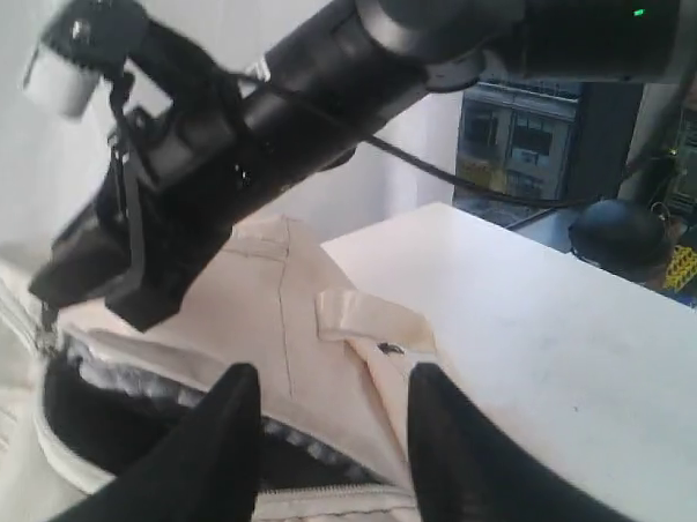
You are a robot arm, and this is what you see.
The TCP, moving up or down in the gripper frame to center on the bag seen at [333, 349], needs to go 5.7 inches down.
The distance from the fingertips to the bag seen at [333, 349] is 12.0 inches.
